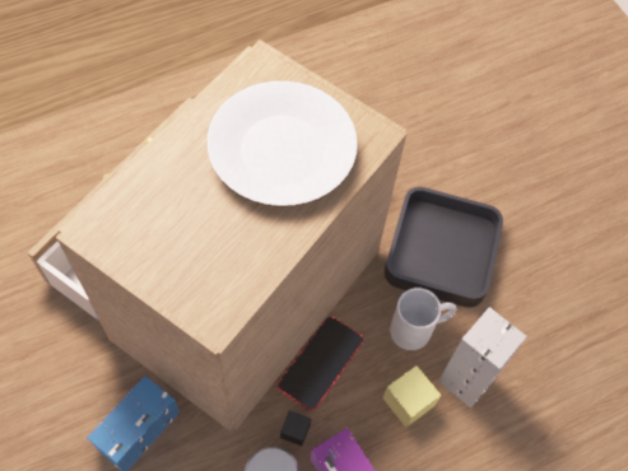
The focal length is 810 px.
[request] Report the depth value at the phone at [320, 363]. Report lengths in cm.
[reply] 134 cm.
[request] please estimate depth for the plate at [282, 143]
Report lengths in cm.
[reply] 112 cm.
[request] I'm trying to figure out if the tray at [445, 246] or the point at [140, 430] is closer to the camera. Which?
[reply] The point at [140, 430].
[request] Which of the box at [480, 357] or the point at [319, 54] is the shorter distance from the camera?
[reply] The box at [480, 357].
